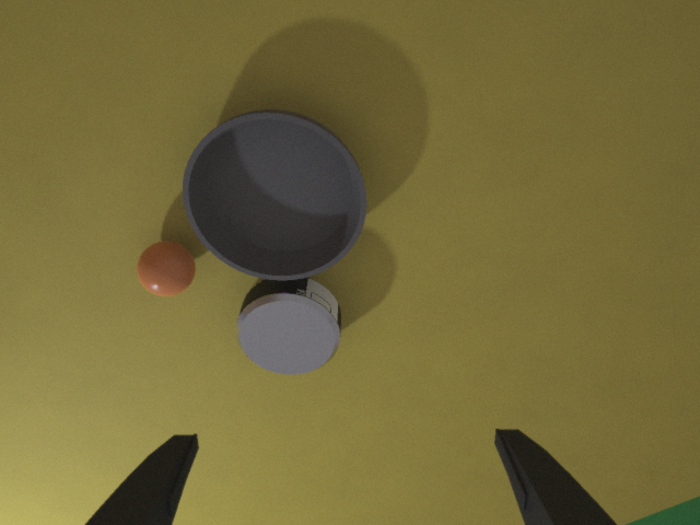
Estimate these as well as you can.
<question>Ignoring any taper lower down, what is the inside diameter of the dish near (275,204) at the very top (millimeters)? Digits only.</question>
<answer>119</answer>
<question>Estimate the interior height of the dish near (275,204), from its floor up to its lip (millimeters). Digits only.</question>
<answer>27</answer>
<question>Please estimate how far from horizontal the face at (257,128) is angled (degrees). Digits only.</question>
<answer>0</answer>
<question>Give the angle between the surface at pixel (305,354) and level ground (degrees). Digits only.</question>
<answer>0</answer>
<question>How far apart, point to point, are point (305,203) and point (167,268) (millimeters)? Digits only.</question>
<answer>112</answer>
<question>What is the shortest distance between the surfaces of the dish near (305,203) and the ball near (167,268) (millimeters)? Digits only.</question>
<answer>22</answer>
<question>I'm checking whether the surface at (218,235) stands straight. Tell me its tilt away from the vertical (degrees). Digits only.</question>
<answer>13</answer>
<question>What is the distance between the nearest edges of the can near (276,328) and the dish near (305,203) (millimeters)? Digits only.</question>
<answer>11</answer>
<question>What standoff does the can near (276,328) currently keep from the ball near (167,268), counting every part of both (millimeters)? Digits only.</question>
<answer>44</answer>
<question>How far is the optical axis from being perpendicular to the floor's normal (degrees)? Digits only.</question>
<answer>58</answer>
